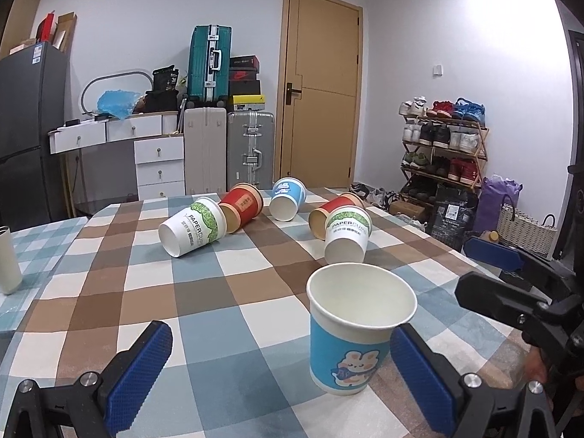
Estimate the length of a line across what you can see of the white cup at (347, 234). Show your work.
Physical size ≈ 6.1 cm
Endpoints: (325, 233), (369, 235)
Apparent size = √((369 - 325)² + (235 - 233)²) = 44 px
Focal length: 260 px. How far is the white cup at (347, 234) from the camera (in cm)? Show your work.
Distance = focal length · physical size / apparent size = 260 · 6.1 / 44 = 36.0 cm
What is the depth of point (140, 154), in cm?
149.5
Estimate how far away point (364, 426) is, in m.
0.15
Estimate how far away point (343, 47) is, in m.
2.14
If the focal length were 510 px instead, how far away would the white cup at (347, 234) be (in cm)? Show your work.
Distance = focal length · physical size / apparent size = 510 · 6.1 / 44 = 70.7 cm
